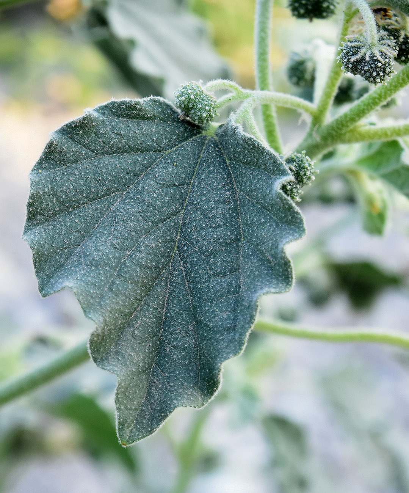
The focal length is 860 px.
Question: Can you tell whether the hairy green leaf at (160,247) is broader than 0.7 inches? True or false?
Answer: true

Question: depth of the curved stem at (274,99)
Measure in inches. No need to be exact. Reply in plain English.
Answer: Along the camera's viewing axis, the curved stem at (274,99) is 5 inches out.

